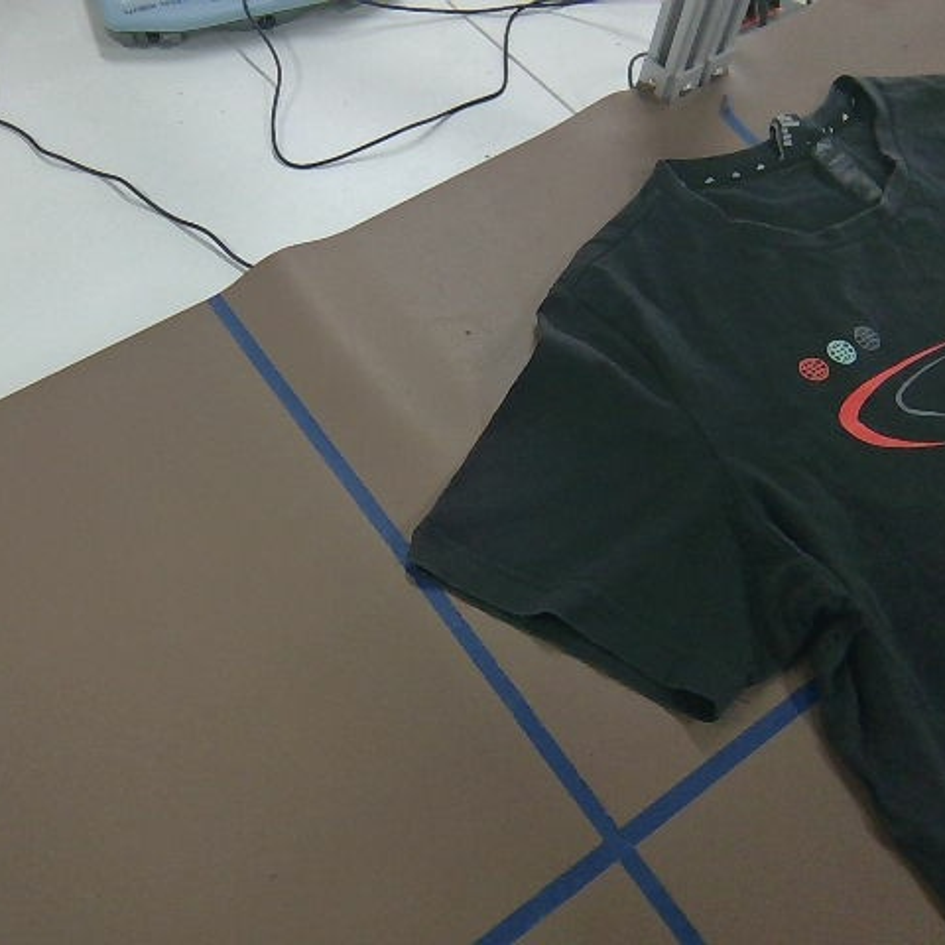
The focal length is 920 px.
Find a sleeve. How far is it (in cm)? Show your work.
Pixel: (591, 522)
Edge pixels: (485, 433), (764, 600)
Span in pixels = √((764 − 485)² + (600 − 433)²) = 325 px
Actual span ≈ 17.7 cm
Distance from the camera = focal length × actual span ÷ span in pixels = 920 × 17.7 ÷ 325 = 50.1 cm
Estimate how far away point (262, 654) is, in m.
0.479
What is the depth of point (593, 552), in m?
0.502
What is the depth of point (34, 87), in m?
0.848
